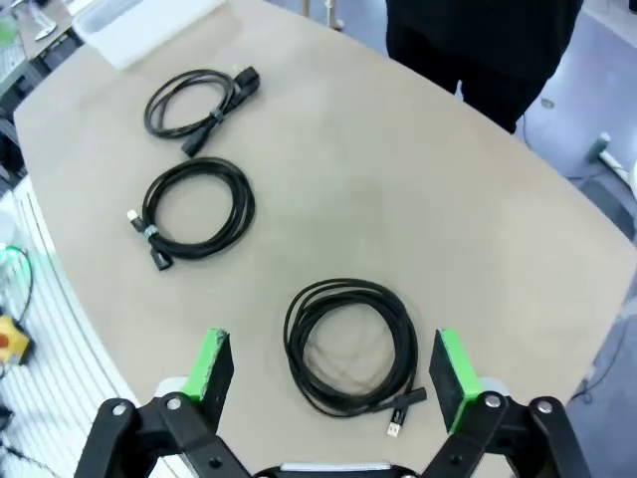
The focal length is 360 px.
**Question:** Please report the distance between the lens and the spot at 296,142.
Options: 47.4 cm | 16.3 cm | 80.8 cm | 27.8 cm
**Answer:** 47.4 cm

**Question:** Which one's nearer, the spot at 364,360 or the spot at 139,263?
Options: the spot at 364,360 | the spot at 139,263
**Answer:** the spot at 364,360

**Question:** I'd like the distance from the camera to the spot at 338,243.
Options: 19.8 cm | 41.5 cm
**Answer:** 41.5 cm

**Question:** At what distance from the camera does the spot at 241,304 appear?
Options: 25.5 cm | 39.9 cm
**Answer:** 39.9 cm

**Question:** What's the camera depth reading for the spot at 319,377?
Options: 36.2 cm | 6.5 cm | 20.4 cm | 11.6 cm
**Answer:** 36.2 cm

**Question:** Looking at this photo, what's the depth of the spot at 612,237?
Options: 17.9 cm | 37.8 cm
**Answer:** 37.8 cm

